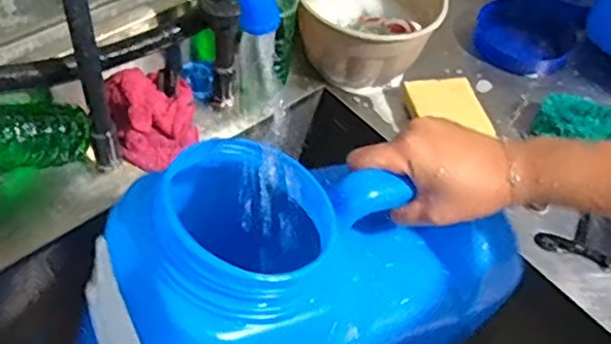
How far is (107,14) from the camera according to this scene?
0.786 meters

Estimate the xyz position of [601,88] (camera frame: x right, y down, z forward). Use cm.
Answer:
(36.4, -10.3, 80.5)

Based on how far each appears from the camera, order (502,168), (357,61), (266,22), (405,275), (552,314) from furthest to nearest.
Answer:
(552,314), (357,61), (405,275), (502,168), (266,22)

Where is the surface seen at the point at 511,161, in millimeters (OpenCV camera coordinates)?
(139, -7, 441)

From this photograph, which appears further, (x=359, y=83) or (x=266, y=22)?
(x=359, y=83)

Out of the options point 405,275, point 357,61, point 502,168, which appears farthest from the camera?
point 357,61

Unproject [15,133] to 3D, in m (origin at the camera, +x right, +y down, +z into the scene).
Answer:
(-0.267, -0.035, 0.579)

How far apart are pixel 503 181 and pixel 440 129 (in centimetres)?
5.8

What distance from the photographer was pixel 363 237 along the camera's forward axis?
49.7 cm

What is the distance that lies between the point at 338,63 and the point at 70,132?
0.989 feet

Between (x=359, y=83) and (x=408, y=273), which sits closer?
(x=408, y=273)

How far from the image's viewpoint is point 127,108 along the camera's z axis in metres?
0.655

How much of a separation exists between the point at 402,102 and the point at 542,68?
0.192 meters

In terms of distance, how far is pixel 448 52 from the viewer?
2.710 ft

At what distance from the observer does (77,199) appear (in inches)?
25.90

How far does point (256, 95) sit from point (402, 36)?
0.598ft

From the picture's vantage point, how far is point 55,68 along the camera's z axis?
589 mm

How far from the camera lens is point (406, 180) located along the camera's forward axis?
1.509 ft

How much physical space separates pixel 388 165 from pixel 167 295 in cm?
17.7

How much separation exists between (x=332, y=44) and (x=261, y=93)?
0.102 metres

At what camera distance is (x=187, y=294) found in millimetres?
371

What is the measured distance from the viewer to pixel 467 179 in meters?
0.441

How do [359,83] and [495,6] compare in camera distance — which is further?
[495,6]
